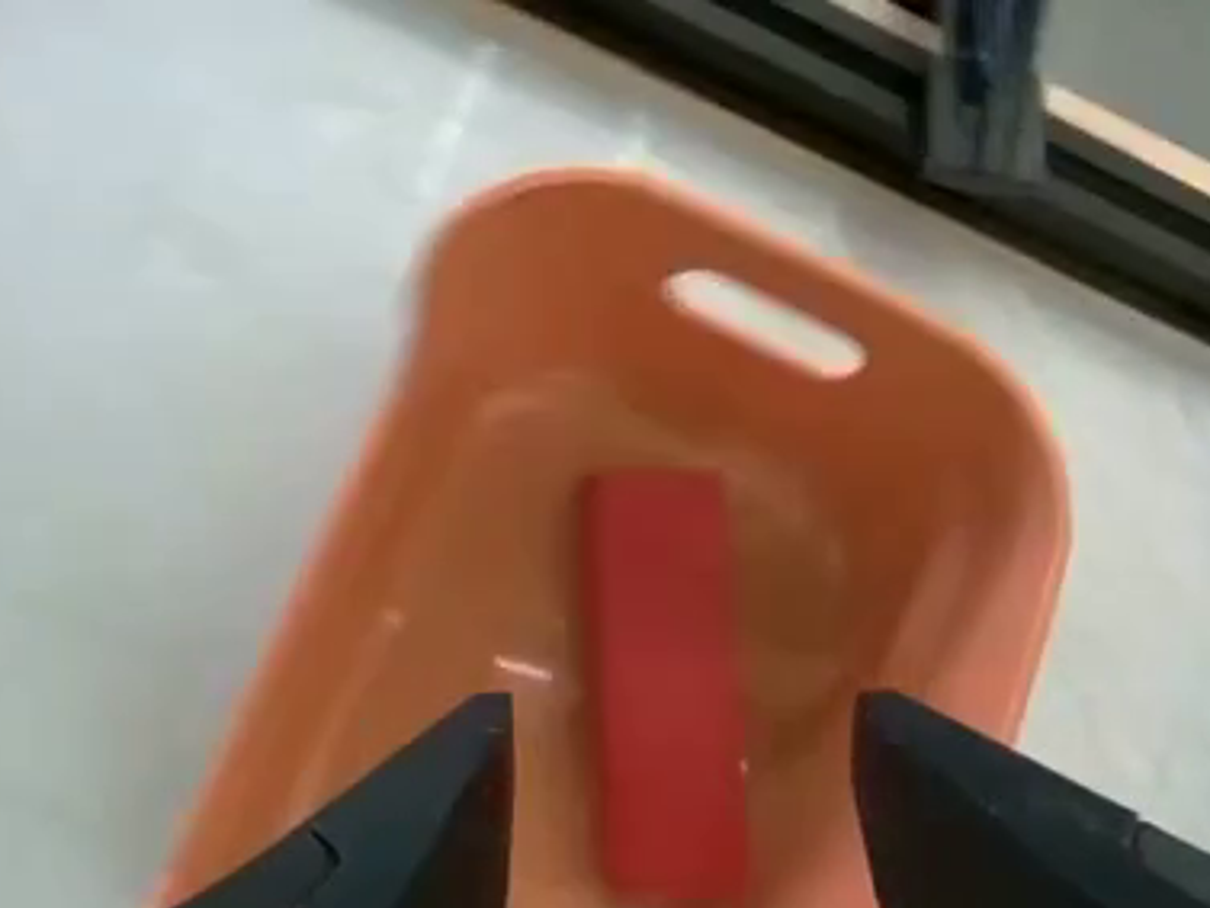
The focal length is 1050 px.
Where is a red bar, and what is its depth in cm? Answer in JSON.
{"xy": [665, 723], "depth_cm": 18.5}
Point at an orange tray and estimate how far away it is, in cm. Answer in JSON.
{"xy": [938, 482], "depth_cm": 17.6}
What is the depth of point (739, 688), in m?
0.189
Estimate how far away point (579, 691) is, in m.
0.194
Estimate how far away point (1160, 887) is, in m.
0.065
